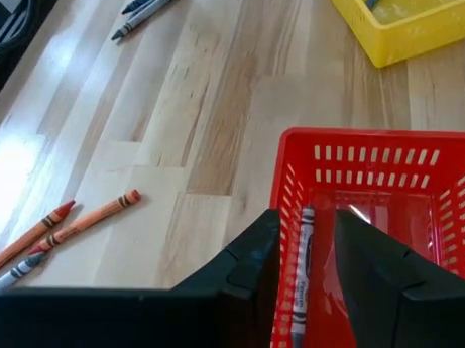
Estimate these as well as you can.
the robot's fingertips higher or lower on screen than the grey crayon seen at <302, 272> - higher
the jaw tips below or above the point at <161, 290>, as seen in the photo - above
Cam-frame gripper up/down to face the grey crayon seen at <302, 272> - down
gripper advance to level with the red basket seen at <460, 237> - 6cm
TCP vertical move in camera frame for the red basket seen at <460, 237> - down
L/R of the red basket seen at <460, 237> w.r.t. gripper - right
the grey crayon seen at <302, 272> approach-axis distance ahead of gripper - 8cm
